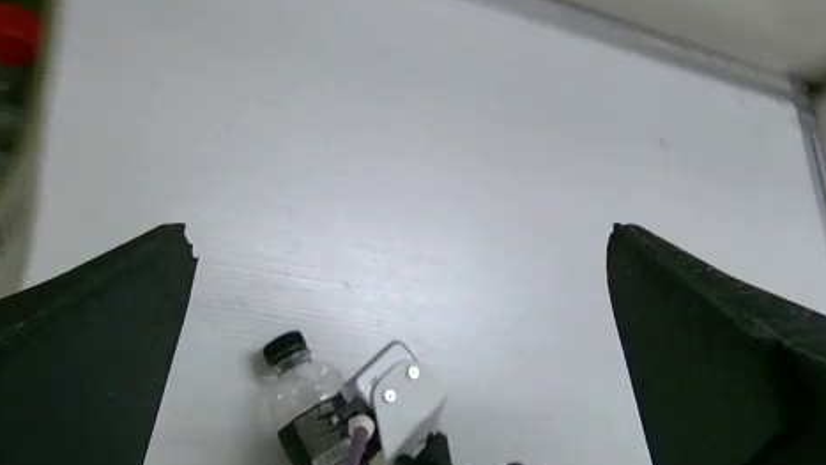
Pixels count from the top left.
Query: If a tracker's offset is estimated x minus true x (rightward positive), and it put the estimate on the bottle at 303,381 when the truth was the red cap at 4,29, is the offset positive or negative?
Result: positive
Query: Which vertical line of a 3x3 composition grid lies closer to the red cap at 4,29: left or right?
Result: left
